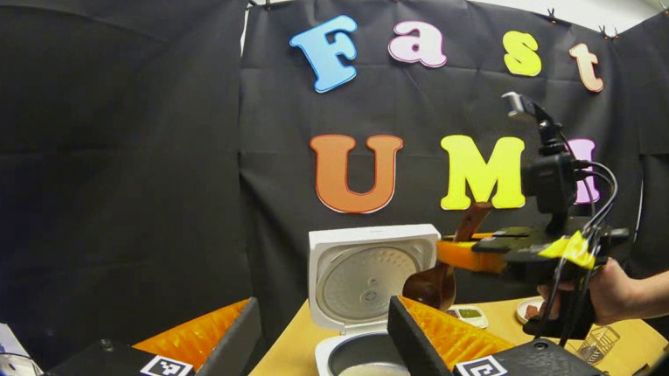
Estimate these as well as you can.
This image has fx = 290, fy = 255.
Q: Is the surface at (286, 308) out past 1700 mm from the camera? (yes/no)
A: no
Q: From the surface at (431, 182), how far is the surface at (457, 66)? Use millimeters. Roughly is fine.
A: about 498 mm
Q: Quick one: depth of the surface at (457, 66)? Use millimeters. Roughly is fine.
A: about 855 mm
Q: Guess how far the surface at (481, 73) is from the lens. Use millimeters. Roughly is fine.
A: about 838 mm
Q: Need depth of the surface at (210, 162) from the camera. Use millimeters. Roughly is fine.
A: about 824 mm
